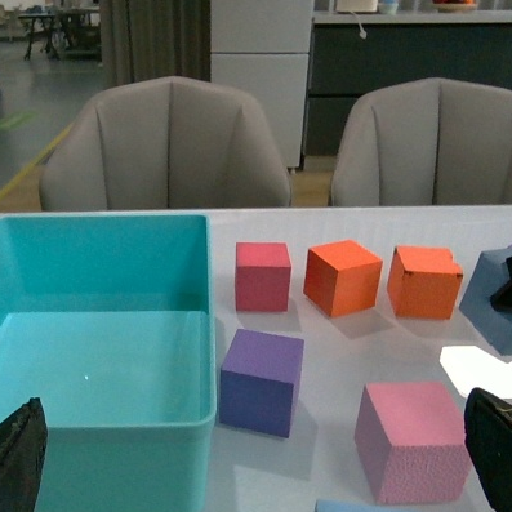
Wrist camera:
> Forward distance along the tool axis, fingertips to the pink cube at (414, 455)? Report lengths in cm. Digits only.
15.7
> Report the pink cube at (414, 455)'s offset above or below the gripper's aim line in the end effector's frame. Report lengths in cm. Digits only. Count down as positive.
19.4
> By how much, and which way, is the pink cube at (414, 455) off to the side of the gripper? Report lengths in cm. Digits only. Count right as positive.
13.5
